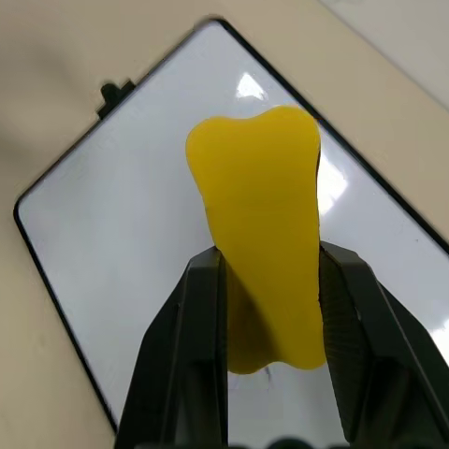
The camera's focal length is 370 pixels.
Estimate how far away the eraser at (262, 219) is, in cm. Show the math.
True size ≈ 6.2 cm
Edge pixels: (248, 118), (283, 362)
Size in the image = √((283 − 248)² + (362 − 118)²) = 246 px
Distance = focal length × true size / size in the image = 370 × 6.2 / 246 = 9.3 cm
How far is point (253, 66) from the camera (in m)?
0.218
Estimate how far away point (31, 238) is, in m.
0.252
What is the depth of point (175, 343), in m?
0.065
